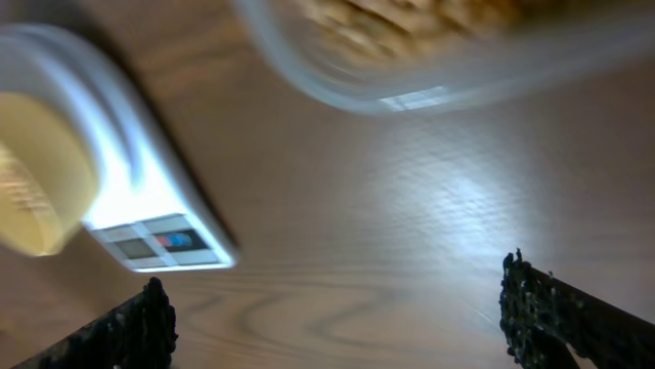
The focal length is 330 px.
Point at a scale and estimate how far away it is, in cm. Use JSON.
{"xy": [150, 220], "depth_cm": 27.7}
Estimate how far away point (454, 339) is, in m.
0.234
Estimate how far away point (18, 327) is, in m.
0.761
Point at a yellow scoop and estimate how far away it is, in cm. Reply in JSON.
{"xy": [48, 175], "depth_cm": 20.5}
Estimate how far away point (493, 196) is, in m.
0.174
